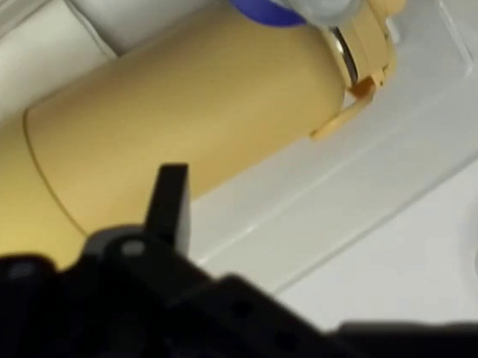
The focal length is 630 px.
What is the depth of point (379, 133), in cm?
39.8
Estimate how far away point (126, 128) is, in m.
0.310
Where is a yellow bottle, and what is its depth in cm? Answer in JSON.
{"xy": [235, 87], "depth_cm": 31.5}
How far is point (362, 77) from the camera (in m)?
0.335
